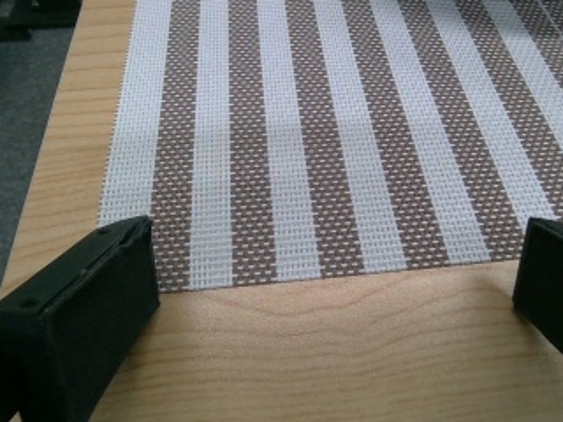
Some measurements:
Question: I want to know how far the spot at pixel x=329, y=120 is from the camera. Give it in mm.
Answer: The spot at pixel x=329, y=120 has a depth from the camera of 123 millimetres.

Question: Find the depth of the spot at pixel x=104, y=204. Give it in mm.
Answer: The range from the camera to the spot at pixel x=104, y=204 is 112 millimetres.

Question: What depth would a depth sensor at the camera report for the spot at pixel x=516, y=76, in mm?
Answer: Along the camera's viewing axis, the spot at pixel x=516, y=76 is 130 millimetres out.

